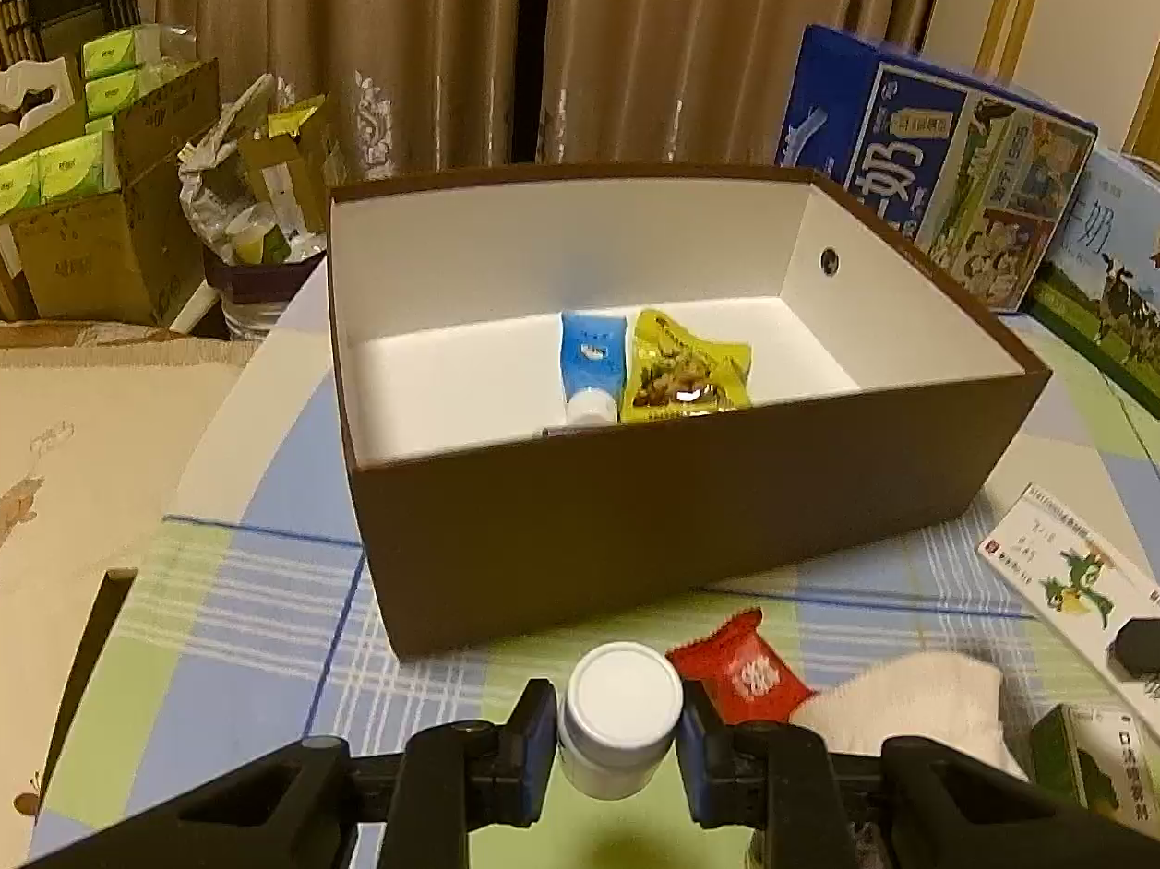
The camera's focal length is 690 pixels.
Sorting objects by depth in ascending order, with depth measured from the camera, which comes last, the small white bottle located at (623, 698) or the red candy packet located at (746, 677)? the red candy packet
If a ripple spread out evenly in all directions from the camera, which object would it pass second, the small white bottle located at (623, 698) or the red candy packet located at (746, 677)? the red candy packet
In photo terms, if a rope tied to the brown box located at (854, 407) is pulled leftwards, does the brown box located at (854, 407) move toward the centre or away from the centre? toward the centre
